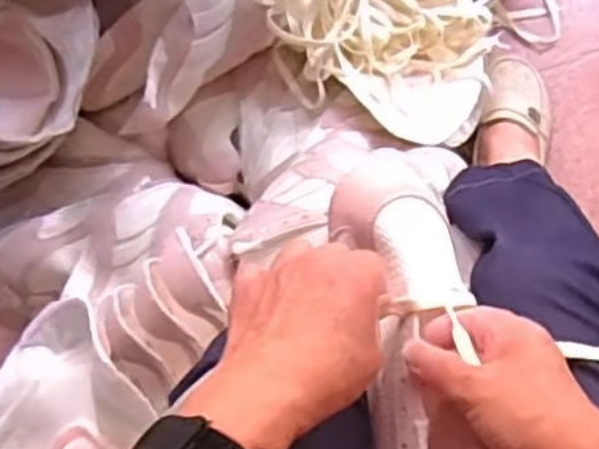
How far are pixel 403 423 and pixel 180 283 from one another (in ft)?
0.777

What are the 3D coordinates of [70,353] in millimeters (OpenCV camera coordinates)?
(-143, 82, 542)

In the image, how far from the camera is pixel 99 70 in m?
0.765

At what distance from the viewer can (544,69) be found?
37.67 inches

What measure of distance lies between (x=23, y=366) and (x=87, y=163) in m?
0.306

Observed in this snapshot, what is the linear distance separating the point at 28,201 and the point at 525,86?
1.721 ft

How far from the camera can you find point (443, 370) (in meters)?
0.394

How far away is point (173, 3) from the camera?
2.511 feet

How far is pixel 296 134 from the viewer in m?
0.799

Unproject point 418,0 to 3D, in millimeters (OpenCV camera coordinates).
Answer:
(115, -214, 801)

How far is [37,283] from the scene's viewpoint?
0.775 metres

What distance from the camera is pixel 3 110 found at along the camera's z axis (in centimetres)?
74.7

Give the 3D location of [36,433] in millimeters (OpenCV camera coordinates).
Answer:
(-165, 133, 542)

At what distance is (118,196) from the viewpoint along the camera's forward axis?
0.786 meters

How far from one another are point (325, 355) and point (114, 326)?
12.26 inches

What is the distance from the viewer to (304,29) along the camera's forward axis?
2.526ft

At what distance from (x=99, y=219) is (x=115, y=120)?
0.331 ft
